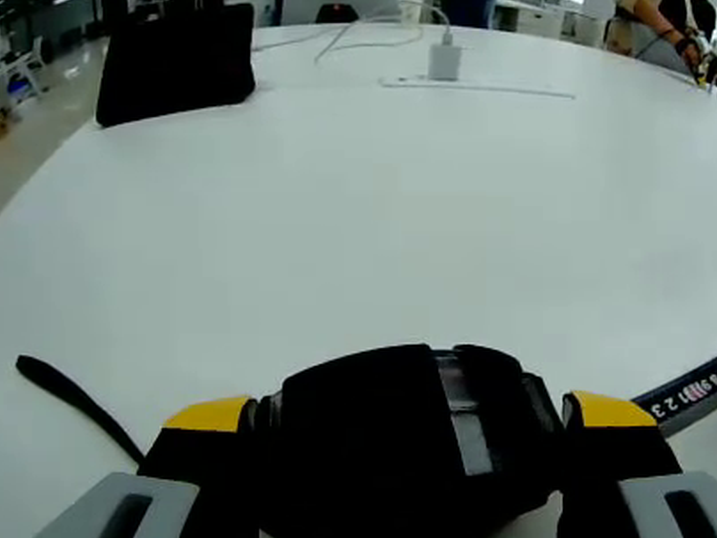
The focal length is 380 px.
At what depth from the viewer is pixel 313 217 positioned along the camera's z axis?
0.254 metres

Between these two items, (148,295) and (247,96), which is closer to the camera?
(148,295)

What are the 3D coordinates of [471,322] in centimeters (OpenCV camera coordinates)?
(5.8, 2.9, 18.9)

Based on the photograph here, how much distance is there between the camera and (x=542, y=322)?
0.185 metres

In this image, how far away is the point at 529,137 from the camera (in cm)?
35.3

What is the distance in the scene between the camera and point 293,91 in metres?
0.451

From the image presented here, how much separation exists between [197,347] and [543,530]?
0.585 ft

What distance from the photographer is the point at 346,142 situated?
1.098 feet

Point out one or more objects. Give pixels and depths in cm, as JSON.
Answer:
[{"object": "tape measure", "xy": [403, 462], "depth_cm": 6.5}]

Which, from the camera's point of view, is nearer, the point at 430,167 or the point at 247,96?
the point at 430,167

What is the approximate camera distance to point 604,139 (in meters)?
0.362

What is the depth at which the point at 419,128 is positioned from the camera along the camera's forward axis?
36.0 cm

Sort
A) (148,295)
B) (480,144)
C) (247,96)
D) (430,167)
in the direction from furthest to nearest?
(247,96) → (480,144) → (430,167) → (148,295)

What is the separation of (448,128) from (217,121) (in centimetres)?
25.8

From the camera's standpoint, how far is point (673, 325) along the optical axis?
0.561ft

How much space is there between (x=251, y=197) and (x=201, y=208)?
4.0 cm

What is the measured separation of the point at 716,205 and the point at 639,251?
0.622 ft

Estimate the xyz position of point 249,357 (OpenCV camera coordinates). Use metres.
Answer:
(-0.054, 0.044, 0.177)
